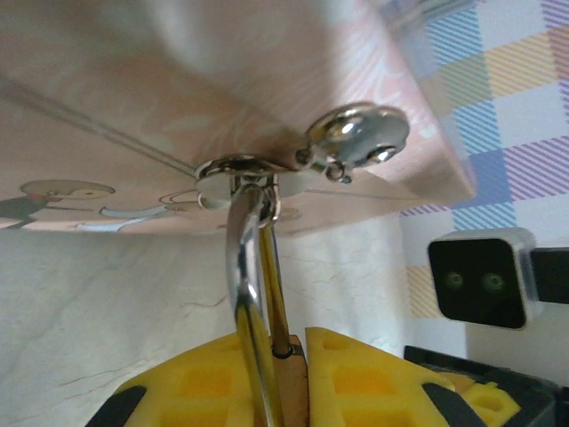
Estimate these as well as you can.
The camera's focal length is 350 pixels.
**camera to point x=150, y=390 distance pls
Use m.**
~0.061 m.

**Does point x=565, y=202 lie beyond 0.27 m of the camera? True or false?**
True.

**I need the actual distance from point x=346, y=346 to point x=488, y=361, not the on-screen one. Use m.**
~0.129 m.

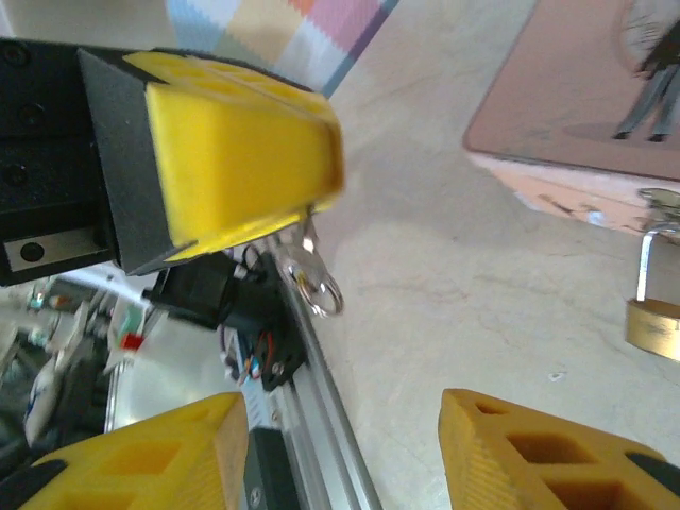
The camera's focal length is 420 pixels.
**camera to point x=92, y=105 distance pls
Use m.**
~0.107 m.

**Does the small thin silvery metal key at x=310, y=274 lie beyond 0.05 m of the camera? True or false?**
True.

**I need the actual distance from the tiny brass padlock at x=651, y=319 to the small thin silvery metal key at x=310, y=274, not the on-screen one. Use m.**
~0.199 m.

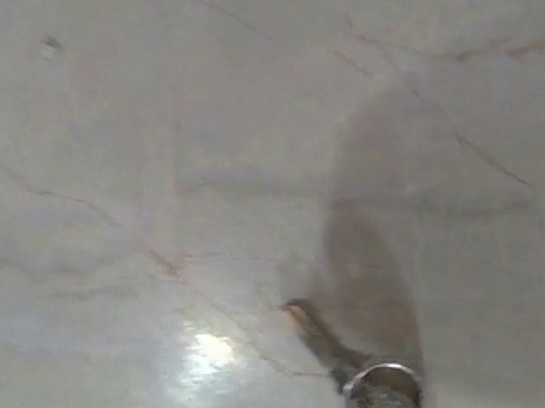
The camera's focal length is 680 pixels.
**camera to point x=2, y=287 distance pls
Use m.**
~0.156 m.

**Does point x=108, y=155 lie beyond 0.35 m of the camera? True or false?**
False.

**I need the actual distance from point x=149, y=354 to point x=297, y=54, not the on-screen one. Use m.**
~0.071 m.

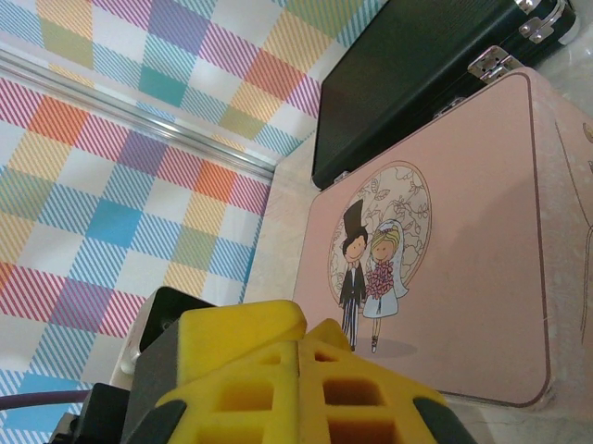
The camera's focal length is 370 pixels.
**camera to point x=65, y=132 distance pls
Use m.**
~0.763 m.

**Does the pink tin at x=463, y=278 lie beyond 0.29 m of the camera? True or false?**
False.

**I need the actual distance from the pink tin at x=463, y=278 to point x=179, y=72, not the on-screen one. Use m.**
~0.662 m.

